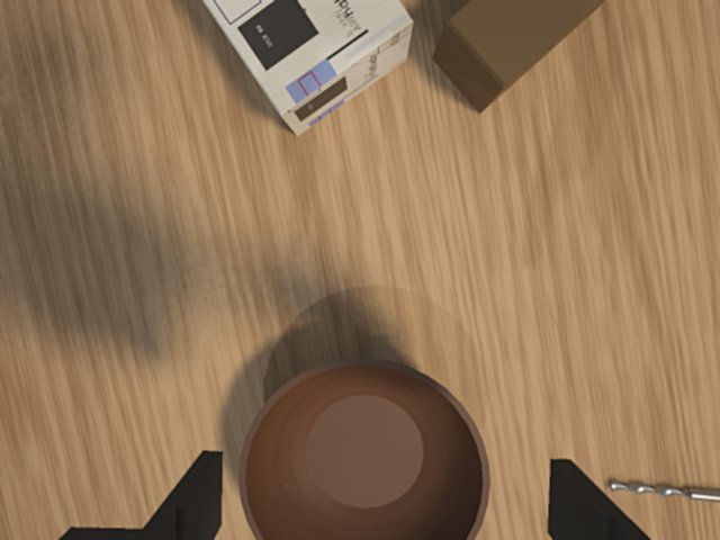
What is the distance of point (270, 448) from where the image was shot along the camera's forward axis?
230 mm

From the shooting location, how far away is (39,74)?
0.24 metres

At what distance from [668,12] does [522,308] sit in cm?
14.5

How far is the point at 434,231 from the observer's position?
23.7cm

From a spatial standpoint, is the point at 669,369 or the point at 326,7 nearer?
the point at 326,7

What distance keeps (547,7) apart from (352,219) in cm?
11.4

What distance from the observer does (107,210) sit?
241mm

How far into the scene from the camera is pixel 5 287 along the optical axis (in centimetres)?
24.6

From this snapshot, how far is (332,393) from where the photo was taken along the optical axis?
0.24 meters

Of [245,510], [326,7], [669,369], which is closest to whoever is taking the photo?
[326,7]

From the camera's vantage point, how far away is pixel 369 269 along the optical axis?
240mm

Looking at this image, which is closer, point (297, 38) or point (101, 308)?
point (297, 38)

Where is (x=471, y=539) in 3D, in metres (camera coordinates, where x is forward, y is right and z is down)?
(0.214, 0.047, 0.112)

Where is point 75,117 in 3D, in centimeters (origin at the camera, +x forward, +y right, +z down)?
(23.8, -13.1, -7.1)

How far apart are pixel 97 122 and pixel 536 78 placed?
201 millimetres

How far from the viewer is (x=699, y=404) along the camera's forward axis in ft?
0.79

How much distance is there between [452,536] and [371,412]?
6.2cm

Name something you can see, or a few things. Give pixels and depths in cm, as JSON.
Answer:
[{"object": "bowl", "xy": [363, 458], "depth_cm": 24.3}, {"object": "block", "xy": [503, 42], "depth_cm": 18.7}]
